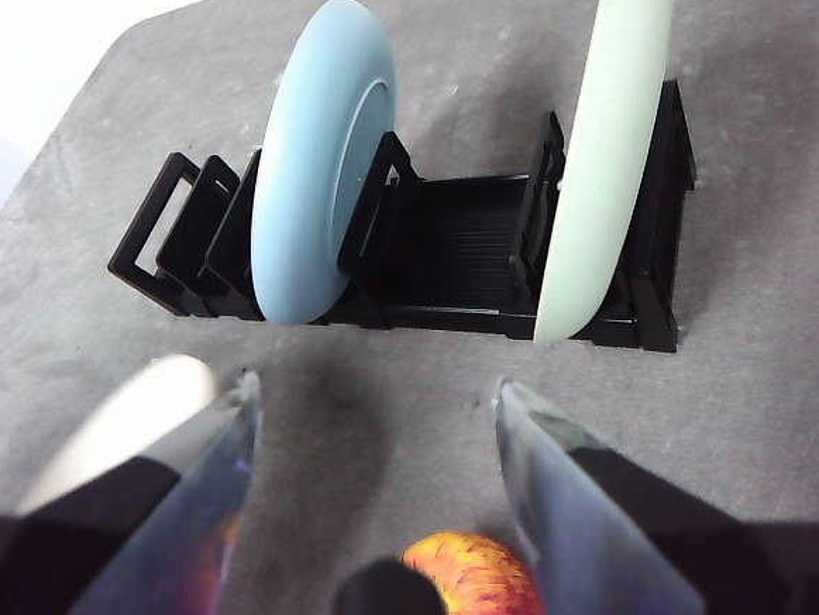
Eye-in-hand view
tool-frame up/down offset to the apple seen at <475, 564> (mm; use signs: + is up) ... -136
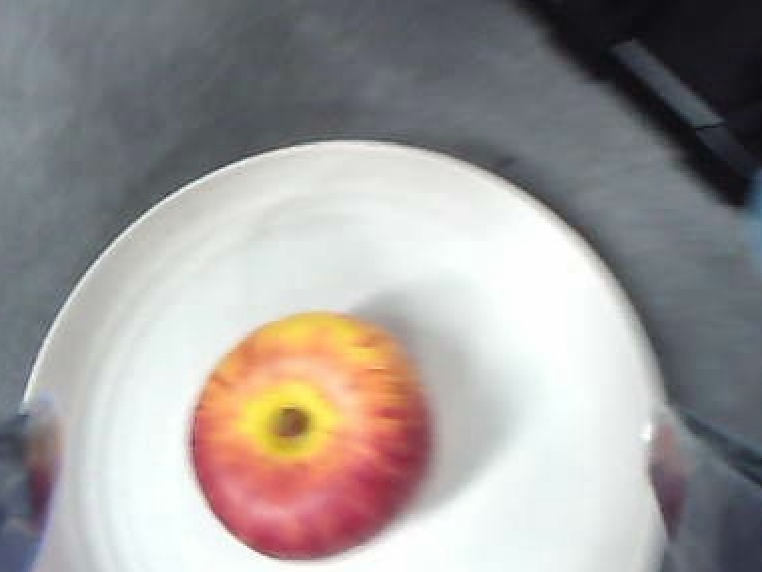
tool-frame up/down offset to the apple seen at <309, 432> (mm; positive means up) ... -58
